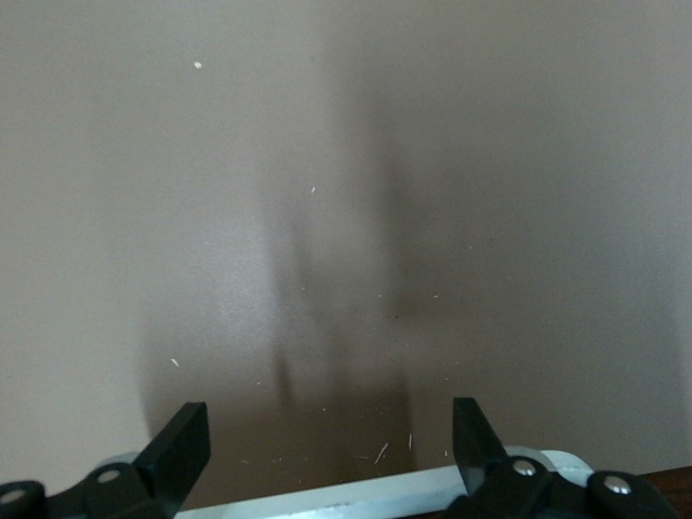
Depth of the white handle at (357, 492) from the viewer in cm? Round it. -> 15cm
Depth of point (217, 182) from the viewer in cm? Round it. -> 26cm
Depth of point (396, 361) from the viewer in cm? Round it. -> 27cm
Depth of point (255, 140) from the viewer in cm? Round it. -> 26cm
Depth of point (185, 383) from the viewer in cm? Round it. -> 27cm
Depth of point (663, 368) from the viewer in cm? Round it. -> 28cm
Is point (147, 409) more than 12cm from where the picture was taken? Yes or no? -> yes
